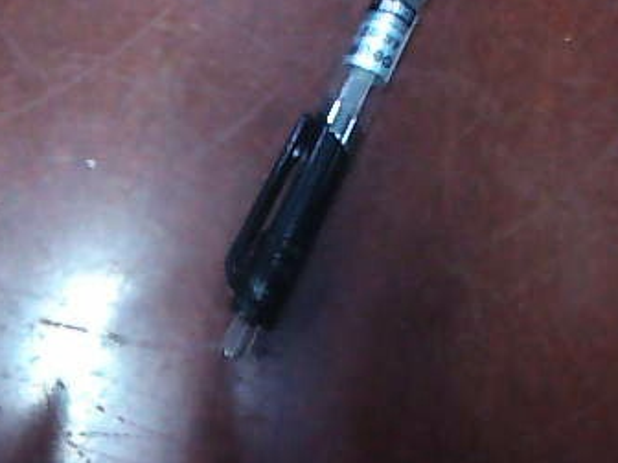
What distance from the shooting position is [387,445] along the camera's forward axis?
18.7 centimetres

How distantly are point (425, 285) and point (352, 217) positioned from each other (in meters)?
0.022

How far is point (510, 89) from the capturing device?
198 mm

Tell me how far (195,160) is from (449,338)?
6.9cm

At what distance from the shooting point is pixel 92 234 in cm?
18.4

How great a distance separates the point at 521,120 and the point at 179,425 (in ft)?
0.342

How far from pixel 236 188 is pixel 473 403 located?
0.070 m

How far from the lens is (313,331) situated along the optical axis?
0.188 m

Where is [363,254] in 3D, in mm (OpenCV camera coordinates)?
(12, 5, 190)

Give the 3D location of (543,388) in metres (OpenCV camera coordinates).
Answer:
(0.051, 0.034, 0.192)

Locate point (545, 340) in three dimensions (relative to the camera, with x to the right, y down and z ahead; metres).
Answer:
(0.052, 0.024, 0.193)

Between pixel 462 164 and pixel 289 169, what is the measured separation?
40mm

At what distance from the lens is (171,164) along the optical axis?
0.188 m

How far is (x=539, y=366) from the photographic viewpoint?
0.192 m

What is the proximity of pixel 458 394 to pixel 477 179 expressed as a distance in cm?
4.8

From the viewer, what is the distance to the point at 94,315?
0.183m

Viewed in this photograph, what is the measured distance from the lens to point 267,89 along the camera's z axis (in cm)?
19.2

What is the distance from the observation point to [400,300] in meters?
0.190
